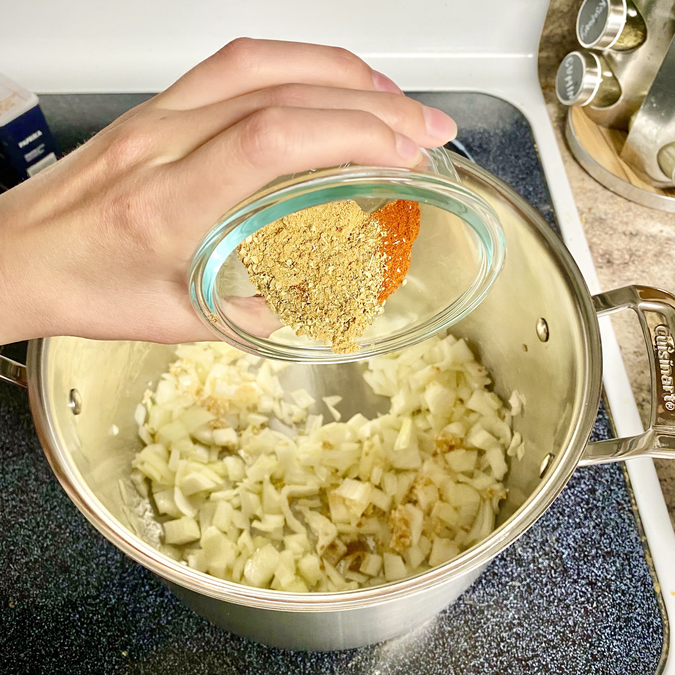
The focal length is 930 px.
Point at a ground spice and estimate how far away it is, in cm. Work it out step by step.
Pixel: (332, 266)
Edges: (260, 293), (418, 231)
Span in pixels = sqrt((418 - 260)^2 + (293 - 231)^2) = 170 px
Actual span ≈ 6.8 cm
Depth = focal length * actual span / span in pixels = 930 * 6.8 / 170 = 37.2 cm
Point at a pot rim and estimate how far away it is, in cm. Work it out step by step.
Pixel: (371, 592)
Edges: (104, 536), (598, 398)
Span in pixels = sqrt((598 - 104)^2 + (536 - 398)^2) = 513 px
Actual span ≈ 20.3 cm
Depth = focal length * actual span / span in pixels = 930 * 20.3 / 513 = 36.8 cm
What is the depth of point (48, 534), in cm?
45.9
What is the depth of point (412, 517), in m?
0.460
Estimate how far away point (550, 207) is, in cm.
54.6
